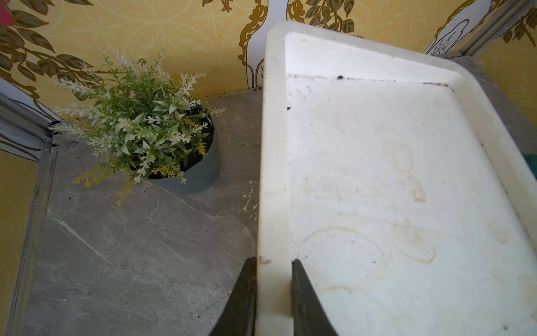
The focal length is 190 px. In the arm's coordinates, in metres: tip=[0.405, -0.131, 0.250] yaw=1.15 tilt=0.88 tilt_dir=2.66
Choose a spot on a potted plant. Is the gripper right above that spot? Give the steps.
Potted plant: pixel (146, 126)
Going straight down, the gripper lands at: (270, 270)
Error right in the picture ≈ -0.133 m
Error up in the picture ≈ 0.128 m
Picture right, in the arm's axes = (cos(yaw), sin(yaw)) = (cos(1.15), sin(1.15)) = (0.408, 0.913)
Picture up, in the arm's axes = (-sin(yaw), cos(yaw)) = (-0.913, 0.408)
Move = error right * picture right + error up * picture up = -0.133 * (0.408, 0.913) + 0.128 * (-0.913, 0.408) = (-0.171, -0.069) m
Target = tip + move = (0.405, -0.131) + (-0.171, -0.069) = (0.234, -0.200) m
Length of the move = sqrt((-0.171)^2 + (-0.069)^2) = 0.184 m
Lined up (within 0.02 m)? 0.184 >= 0.02, so no
